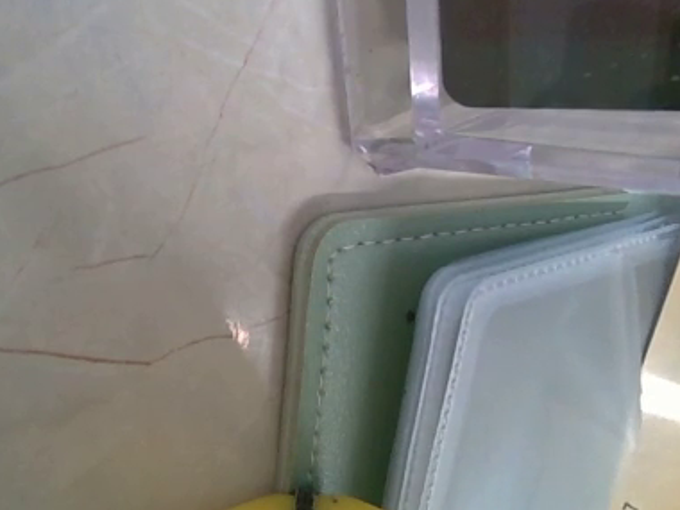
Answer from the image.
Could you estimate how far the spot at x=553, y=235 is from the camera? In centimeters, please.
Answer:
9.9
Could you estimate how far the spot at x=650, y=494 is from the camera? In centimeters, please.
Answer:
12.1
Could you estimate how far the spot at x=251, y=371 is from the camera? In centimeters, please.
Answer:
8.2
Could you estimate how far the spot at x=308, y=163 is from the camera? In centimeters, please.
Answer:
7.7
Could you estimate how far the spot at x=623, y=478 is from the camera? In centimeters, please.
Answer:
11.9
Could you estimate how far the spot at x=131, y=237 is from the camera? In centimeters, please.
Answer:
6.8
